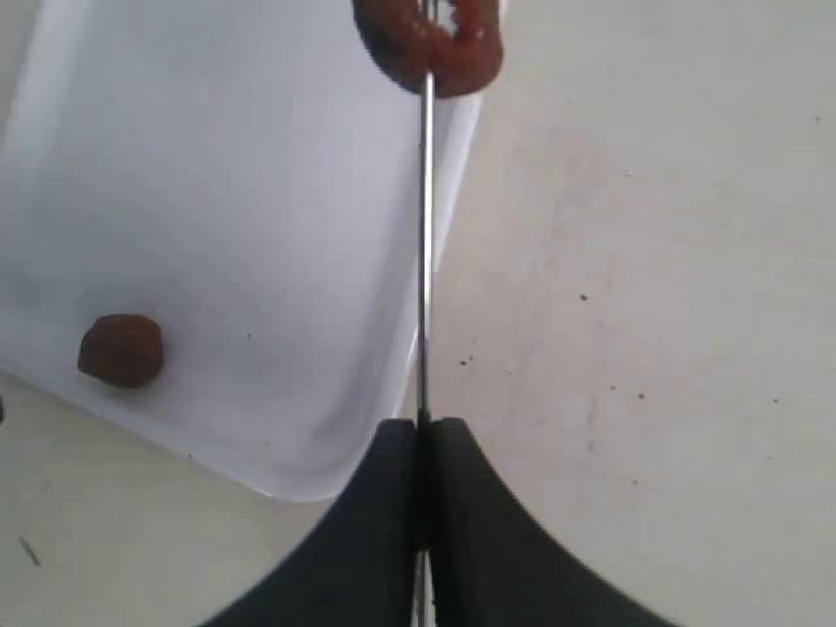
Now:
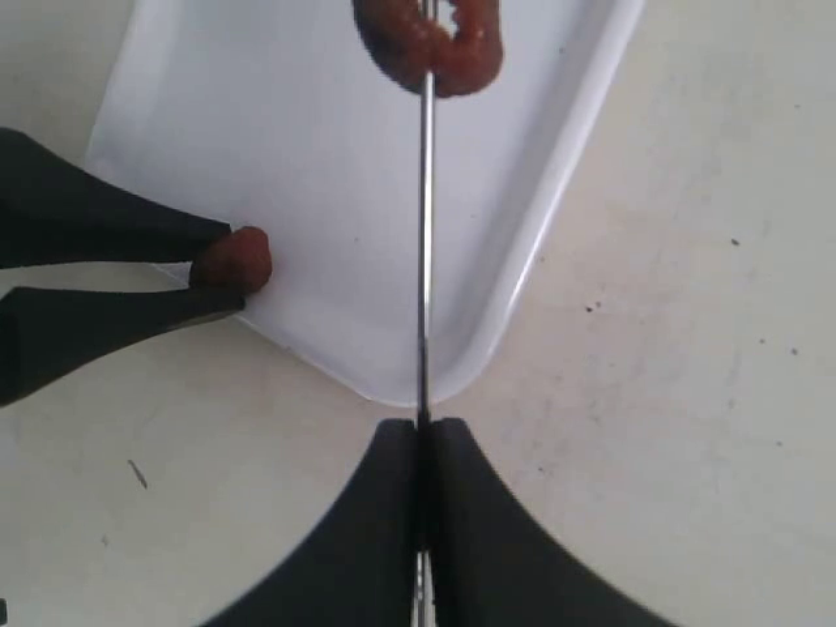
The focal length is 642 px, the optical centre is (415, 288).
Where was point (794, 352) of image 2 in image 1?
[641, 396]
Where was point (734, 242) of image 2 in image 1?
[583, 297]
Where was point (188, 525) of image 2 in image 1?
[82, 604]
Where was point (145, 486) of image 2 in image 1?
[37, 565]
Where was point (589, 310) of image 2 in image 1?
[463, 363]
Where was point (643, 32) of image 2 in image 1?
[497, 107]
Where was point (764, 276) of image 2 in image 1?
[611, 327]
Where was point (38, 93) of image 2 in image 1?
out of view
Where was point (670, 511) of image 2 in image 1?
hidden
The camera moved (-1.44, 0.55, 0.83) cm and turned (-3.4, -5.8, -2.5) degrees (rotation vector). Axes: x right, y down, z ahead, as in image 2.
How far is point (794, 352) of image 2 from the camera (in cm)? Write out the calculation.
In image 1: (641, 396)
Lens distortion: small
Without the rotation = (641, 396) rotated by (3.4, 5.8, 2.5) degrees = (710, 372)
Shift in x = 710 - 794 = -84 px
Pixels from centre = 710 - 415 = 295 px
Depth = (focal length * move right - pixels from centre * move ahead) / shift = (642 * (-1.44) - 295 * 0.83) / (-84) = (-924.48 - 244.85) / (-84) = -1169.33 / (-84) = 13.9 cm
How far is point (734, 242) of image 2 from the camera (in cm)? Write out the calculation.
In image 1: (583, 297)
Lens distortion: small
Without the rotation = (583, 297) rotated by (3.4, 5.8, 2.5) degrees = (655, 268)
Shift in x = 655 - 734 = -79 px
Pixels from centre = 655 - 415 = 240 px
Depth = (focal length * move right - pixels from centre * move ahead) / shift = (642 * (-1.44) - 240 * 0.83) / (-79) = (-924.48 - 199.2) / (-79) = -1123.68 / (-79) = 14.2 cm
